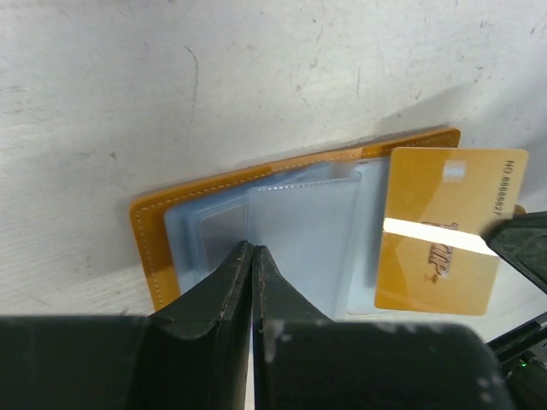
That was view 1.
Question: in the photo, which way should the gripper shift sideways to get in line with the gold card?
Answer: right

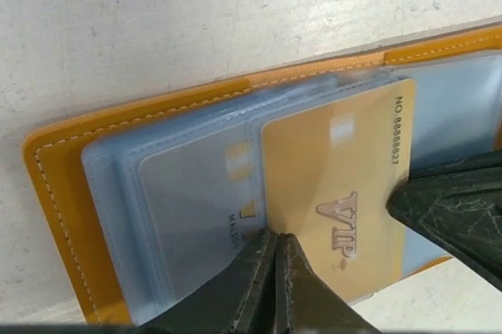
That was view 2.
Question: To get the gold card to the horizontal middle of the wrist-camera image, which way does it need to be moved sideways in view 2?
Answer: left

